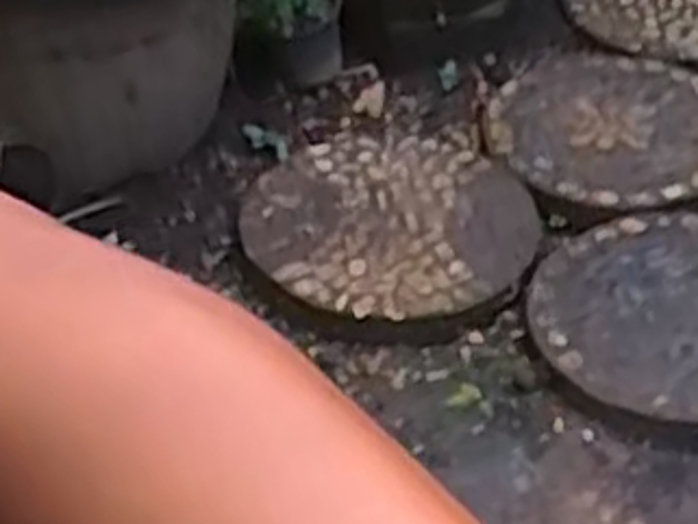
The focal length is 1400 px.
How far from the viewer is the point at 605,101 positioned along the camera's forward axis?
4.272 ft

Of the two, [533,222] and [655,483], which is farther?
[533,222]

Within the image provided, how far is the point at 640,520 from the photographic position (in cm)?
99.1

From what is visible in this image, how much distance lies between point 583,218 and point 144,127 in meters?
0.386

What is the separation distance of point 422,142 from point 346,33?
17.3 cm

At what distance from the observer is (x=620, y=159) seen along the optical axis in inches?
48.98

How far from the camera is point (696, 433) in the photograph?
1.017 m

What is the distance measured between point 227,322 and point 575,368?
77.0 cm

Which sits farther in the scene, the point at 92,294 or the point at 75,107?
the point at 75,107

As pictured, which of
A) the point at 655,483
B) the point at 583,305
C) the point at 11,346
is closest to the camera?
the point at 11,346

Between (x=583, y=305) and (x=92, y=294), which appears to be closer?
(x=92, y=294)

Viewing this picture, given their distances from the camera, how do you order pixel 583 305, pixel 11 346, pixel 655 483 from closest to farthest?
1. pixel 11 346
2. pixel 655 483
3. pixel 583 305

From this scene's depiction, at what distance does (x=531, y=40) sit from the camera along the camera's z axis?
1.380 metres

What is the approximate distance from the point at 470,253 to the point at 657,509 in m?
0.274

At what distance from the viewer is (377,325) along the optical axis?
1107 millimetres

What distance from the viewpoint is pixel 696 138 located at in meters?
1.260

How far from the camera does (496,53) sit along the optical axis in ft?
4.563

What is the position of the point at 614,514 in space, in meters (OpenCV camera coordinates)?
(0.192, 0.183, 0.995)

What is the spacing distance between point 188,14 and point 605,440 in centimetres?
45.4

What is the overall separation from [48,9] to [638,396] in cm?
51.6

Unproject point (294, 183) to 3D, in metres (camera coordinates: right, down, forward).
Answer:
(-0.045, -0.066, 1.196)

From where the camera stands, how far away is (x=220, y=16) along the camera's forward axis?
1.122 meters

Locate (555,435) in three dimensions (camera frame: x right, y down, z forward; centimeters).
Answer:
(15.6, 13.1, 104.1)
